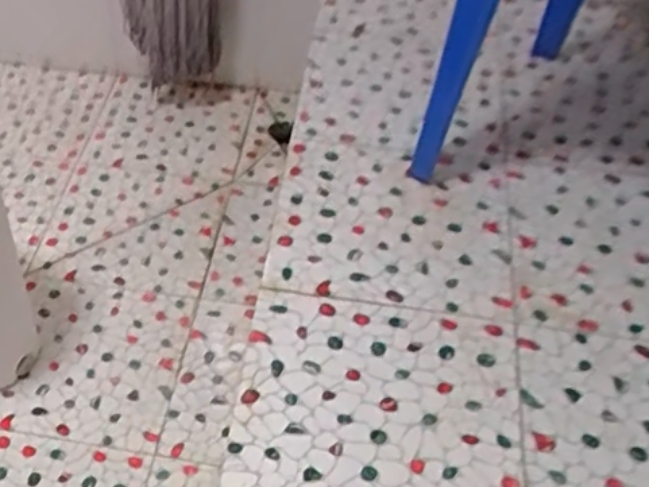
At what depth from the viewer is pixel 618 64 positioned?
1383mm

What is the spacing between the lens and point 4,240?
90.2 cm

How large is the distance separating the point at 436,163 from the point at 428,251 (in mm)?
144

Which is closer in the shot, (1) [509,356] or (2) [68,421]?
(1) [509,356]

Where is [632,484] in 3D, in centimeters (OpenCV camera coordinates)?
(30.2, 24.6, 80.8)

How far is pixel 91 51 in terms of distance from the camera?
1.541m

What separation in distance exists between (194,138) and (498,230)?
0.683 metres

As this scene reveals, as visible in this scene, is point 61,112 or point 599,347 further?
point 61,112

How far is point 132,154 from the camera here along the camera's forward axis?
1460 mm

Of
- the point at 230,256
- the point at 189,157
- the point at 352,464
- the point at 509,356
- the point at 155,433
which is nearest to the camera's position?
the point at 352,464

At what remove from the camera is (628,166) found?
3.915 ft

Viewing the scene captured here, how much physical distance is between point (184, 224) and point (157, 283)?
5.97 inches

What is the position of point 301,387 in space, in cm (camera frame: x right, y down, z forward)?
(-2.6, 16.1, 84.3)

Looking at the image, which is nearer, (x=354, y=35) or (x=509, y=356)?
(x=509, y=356)

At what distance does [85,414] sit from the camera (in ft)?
3.384

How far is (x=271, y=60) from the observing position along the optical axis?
1.597 metres

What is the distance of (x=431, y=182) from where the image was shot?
113.2 centimetres

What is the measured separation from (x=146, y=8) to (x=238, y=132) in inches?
11.05

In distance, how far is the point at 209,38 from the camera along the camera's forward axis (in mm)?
1402

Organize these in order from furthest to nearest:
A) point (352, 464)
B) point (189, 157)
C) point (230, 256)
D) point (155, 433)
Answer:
point (189, 157), point (230, 256), point (155, 433), point (352, 464)

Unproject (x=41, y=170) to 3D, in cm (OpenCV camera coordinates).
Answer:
(-53.0, -13.9, 139.0)

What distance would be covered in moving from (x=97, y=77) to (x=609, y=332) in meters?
1.103

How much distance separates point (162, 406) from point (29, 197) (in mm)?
524
